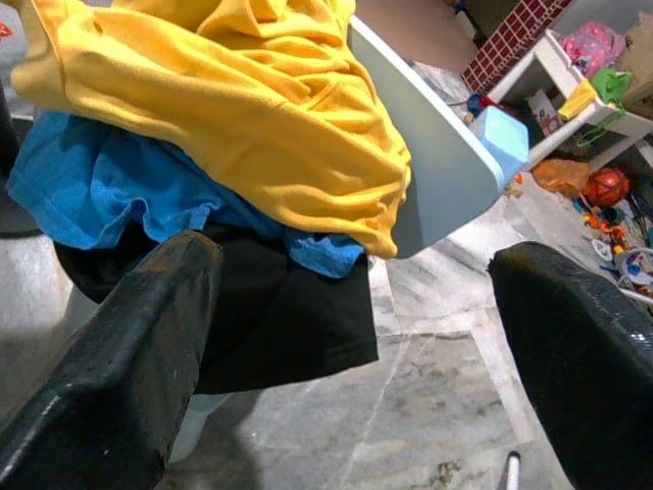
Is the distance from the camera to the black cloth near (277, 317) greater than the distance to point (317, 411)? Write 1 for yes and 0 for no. 0
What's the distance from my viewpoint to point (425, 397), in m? 1.015 m
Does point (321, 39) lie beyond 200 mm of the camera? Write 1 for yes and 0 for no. 1
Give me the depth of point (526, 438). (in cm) 107.9 cm
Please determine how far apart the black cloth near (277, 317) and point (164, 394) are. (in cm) 22.7 cm
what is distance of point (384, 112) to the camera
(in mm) 442 mm
